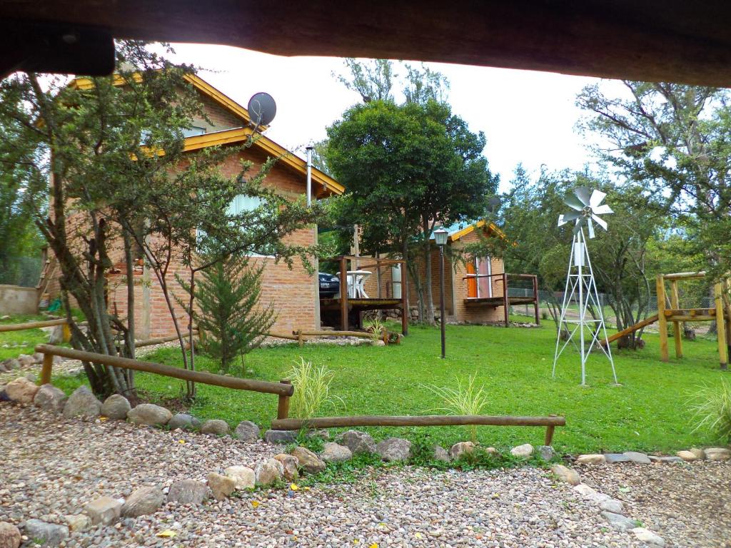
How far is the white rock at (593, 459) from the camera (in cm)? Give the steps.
Edge pixels: (576, 460), (606, 460)
Physical size ≈ 30.8 cm
Size in pixels = 606 - 576 = 30 px
Focal length ≈ 540 px
Depth = focal length * physical size / size in pixels = 540 * 30.8 / 30 = 554.4 cm
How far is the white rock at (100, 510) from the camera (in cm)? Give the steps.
Edge pixels: (83, 510), (121, 510)
Physical size ≈ 24.5 cm
Size in pixels = 121 - 83 = 38 px
Depth = focal length * physical size / size in pixels = 540 * 24.5 / 38 = 348.2 cm
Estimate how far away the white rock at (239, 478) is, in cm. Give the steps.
Edge pixels: (225, 474), (255, 474)
Physical size ≈ 23.3 cm
Size in pixels = 255 - 225 = 30 px
Depth = focal length * physical size / size in pixels = 540 * 23.3 / 30 = 419.4 cm
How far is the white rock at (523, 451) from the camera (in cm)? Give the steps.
Edge pixels: (510, 453), (533, 448)
Physical size ≈ 23.6 cm
Size in pixels = sqrt((533 - 510)^2 + (453 - 448)^2) = 24 px
Depth = focal length * physical size / size in pixels = 540 * 23.6 / 24 = 531.0 cm
